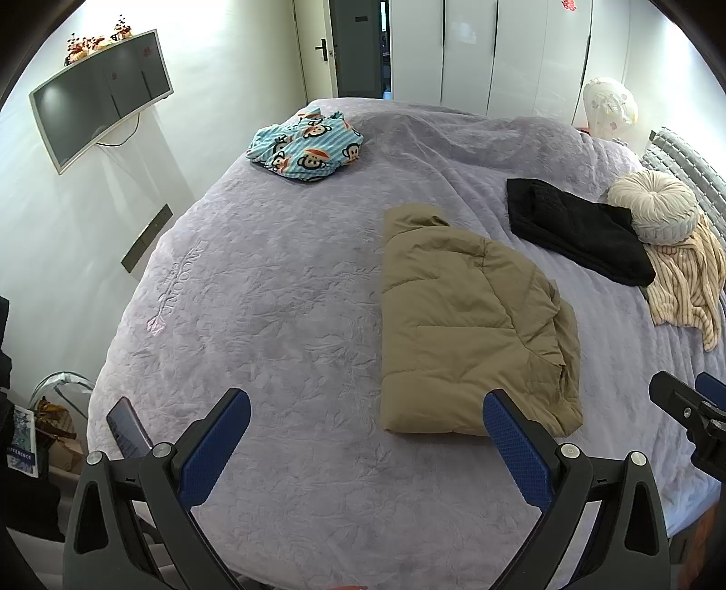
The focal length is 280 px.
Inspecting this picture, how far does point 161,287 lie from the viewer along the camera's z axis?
48.0 centimetres

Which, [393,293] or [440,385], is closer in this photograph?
[440,385]

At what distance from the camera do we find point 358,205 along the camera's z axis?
2.058ft

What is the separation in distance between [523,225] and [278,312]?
22.23 inches

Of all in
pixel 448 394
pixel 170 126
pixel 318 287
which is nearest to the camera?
pixel 448 394

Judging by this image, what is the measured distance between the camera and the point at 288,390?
0.39 m

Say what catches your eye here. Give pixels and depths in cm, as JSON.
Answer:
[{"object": "bed", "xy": [272, 296], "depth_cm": 48.0}]

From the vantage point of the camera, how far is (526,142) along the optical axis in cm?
72.2

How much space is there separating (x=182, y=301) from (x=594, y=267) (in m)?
0.94

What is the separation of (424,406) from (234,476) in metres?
0.29

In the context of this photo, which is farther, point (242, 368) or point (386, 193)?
point (386, 193)

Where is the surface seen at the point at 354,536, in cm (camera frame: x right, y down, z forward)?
(-1.4, 30.5, 28.0)

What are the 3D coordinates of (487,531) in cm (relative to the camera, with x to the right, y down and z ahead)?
(17.1, 31.1, 26.6)

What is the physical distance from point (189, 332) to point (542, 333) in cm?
58.2

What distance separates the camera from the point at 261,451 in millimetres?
341

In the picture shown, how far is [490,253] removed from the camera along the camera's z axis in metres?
0.39

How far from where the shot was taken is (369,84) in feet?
5.17

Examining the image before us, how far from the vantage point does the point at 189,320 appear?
0.45 m
